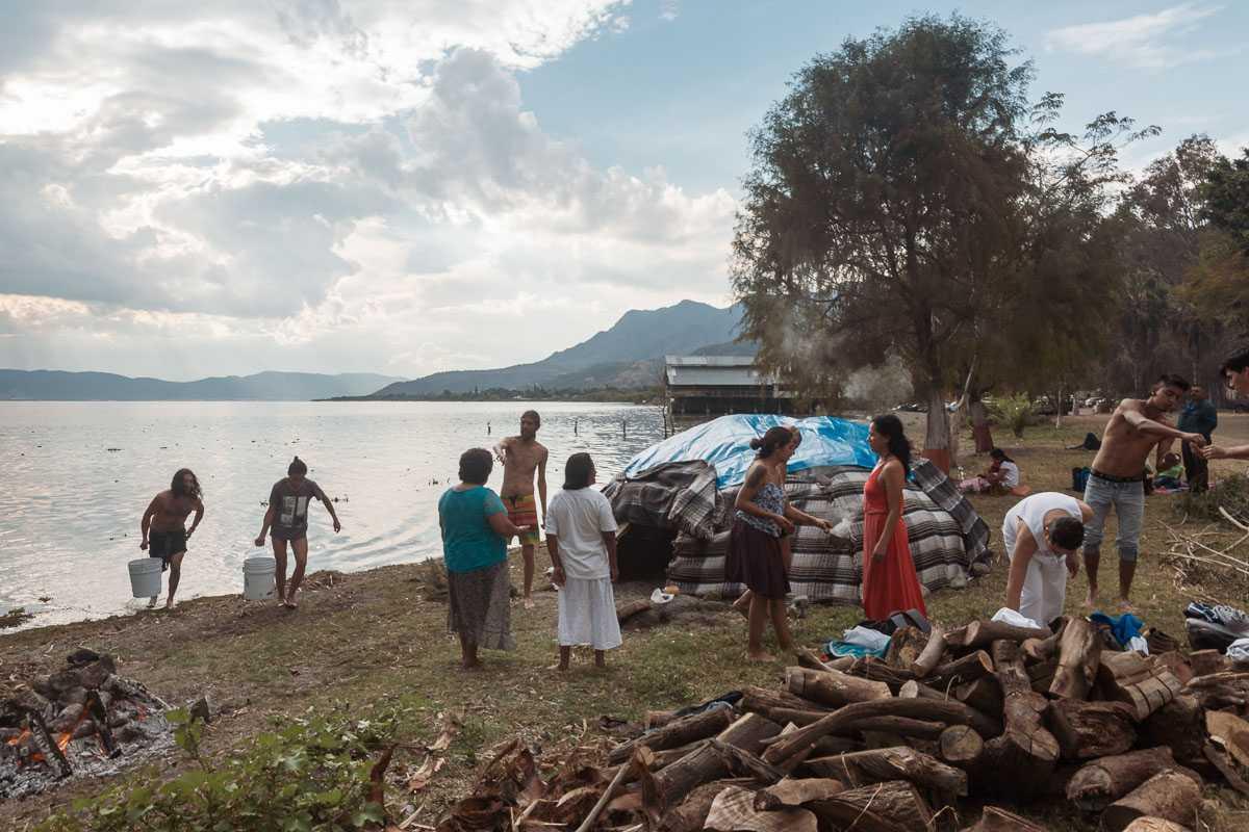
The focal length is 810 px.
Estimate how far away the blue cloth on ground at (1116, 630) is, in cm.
541.4
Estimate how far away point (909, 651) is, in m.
5.105
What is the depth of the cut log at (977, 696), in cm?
405.5
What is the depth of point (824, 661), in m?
4.699
